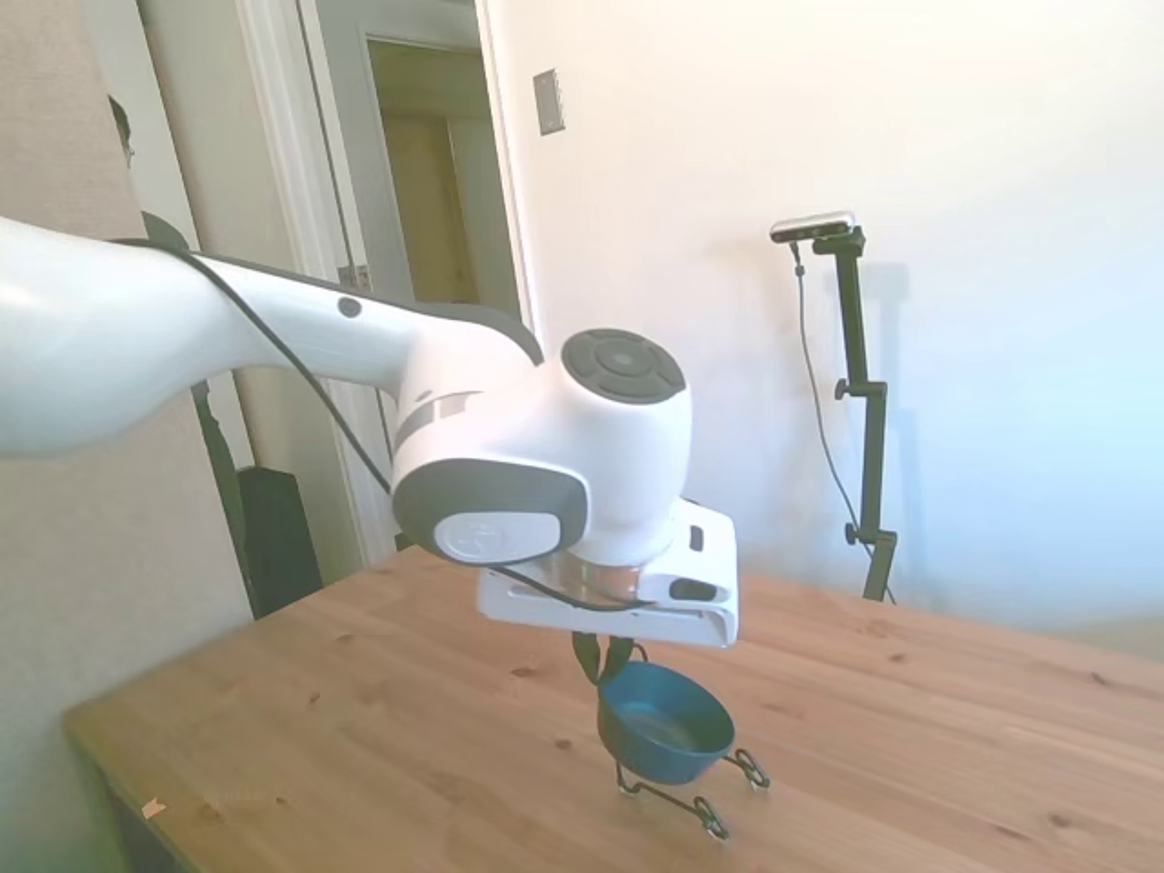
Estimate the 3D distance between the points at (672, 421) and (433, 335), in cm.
17.3
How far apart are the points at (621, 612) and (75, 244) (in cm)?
39.6
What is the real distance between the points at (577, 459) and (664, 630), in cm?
20.5
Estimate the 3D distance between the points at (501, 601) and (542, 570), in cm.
5.3
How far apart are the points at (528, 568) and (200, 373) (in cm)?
24.3
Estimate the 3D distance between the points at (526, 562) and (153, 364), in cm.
26.5
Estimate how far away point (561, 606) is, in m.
0.531
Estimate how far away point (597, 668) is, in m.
0.594
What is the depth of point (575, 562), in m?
0.461
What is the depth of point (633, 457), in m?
0.390
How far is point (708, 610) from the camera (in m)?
0.510
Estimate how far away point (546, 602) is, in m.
0.530
